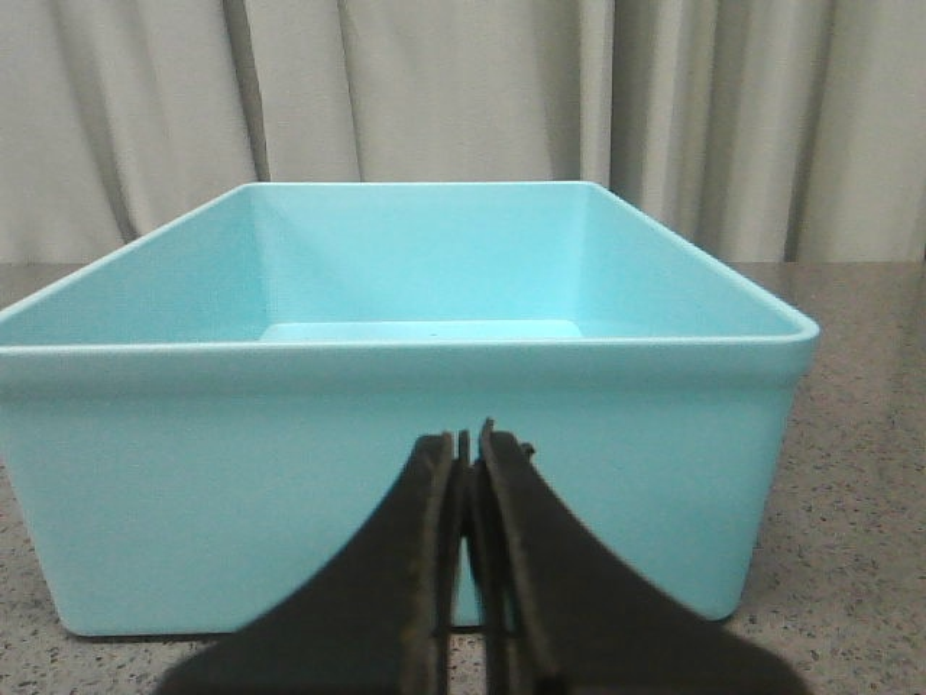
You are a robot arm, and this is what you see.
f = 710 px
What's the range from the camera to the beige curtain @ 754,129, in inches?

26.1

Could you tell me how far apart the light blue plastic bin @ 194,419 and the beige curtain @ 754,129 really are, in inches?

24.2

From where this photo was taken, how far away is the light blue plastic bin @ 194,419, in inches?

7.7

